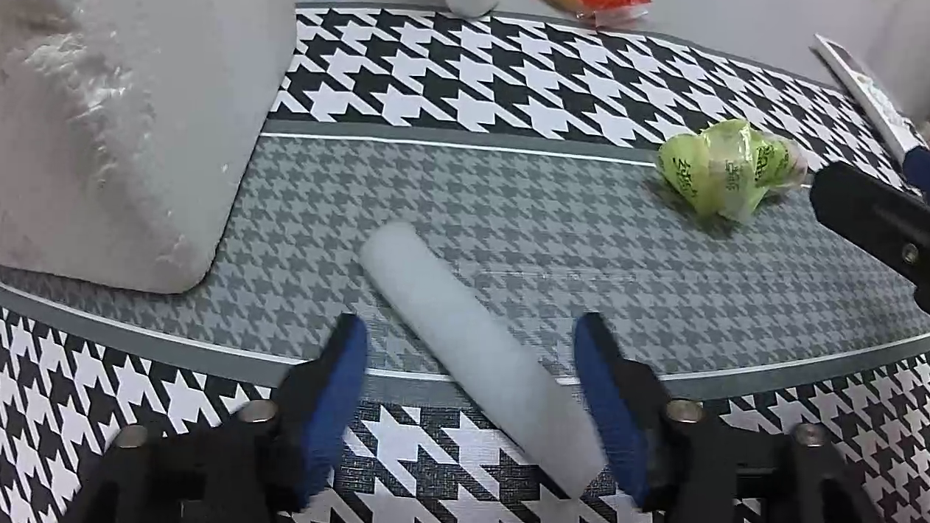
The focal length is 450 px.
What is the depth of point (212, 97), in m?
0.142
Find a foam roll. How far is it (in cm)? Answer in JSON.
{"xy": [500, 375], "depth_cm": 12.7}
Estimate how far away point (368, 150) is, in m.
0.197
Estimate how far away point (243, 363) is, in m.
0.132
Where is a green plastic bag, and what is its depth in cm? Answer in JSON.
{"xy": [725, 168], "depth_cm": 16.6}
